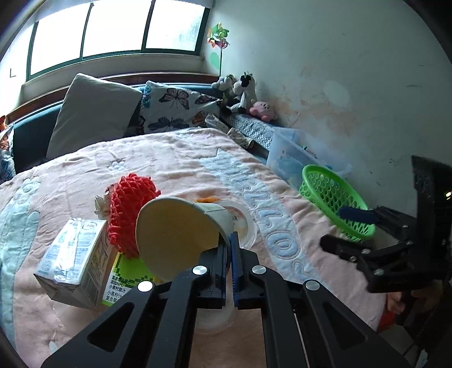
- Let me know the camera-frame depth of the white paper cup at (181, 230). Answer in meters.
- It's roughly 0.144 m from the lens.
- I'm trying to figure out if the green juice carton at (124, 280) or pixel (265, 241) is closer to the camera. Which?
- Pretty sure it's the green juice carton at (124, 280).
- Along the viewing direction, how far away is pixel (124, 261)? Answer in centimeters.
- Looks like 14.0 cm.
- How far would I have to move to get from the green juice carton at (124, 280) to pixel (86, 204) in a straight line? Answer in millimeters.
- The distance is about 179 mm.
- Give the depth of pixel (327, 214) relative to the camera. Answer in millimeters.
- Looks like 309 mm.
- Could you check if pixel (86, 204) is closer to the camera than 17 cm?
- no
